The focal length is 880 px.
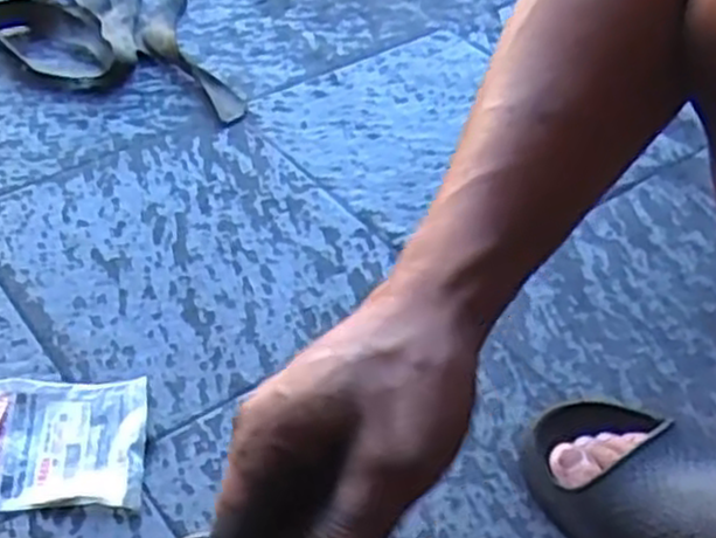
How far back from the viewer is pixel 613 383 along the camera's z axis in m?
0.699

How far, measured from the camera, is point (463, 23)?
1034 mm

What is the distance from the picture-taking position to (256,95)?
88.5 cm

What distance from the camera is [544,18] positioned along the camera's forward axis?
365 millimetres

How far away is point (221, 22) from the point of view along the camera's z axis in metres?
0.972

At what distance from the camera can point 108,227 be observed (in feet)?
2.388

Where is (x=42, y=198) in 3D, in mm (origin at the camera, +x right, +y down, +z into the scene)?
(-279, -63, 740)

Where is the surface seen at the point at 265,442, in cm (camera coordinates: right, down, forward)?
(-3.3, 6.0, 30.3)

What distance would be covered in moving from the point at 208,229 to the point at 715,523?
0.425 metres

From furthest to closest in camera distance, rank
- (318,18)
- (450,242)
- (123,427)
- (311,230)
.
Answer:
1. (318,18)
2. (311,230)
3. (123,427)
4. (450,242)

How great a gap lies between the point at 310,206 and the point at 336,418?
0.492 meters

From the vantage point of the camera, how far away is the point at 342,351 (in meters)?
0.314

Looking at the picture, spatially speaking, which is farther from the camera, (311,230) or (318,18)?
(318,18)

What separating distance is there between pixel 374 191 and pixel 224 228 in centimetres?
14.4

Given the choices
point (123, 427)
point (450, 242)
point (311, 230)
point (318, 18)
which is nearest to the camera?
point (450, 242)

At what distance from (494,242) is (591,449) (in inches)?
13.18

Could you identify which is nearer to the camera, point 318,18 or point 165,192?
point 165,192

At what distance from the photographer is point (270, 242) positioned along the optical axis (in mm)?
746

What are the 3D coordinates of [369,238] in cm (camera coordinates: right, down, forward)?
(0.6, -2.6, 76.8)

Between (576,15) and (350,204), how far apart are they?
0.438 metres

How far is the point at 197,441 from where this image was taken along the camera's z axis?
0.598m

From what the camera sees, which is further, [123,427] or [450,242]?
[123,427]

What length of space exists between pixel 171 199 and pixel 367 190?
0.177 m
